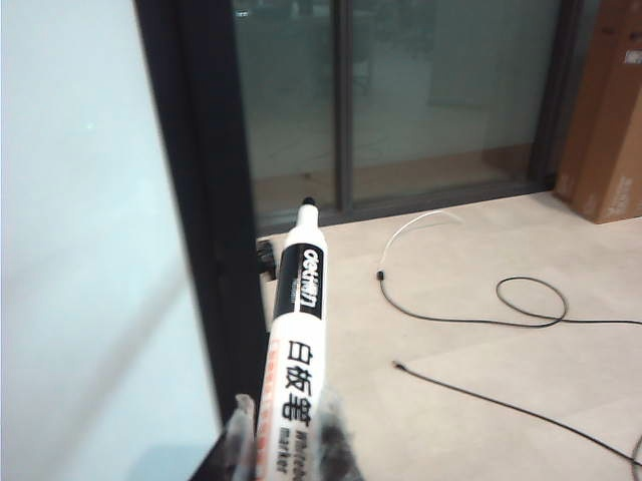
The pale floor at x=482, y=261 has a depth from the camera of six feet.
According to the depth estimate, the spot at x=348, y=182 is seven feet from the camera.
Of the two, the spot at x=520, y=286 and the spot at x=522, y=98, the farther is the spot at x=522, y=98.
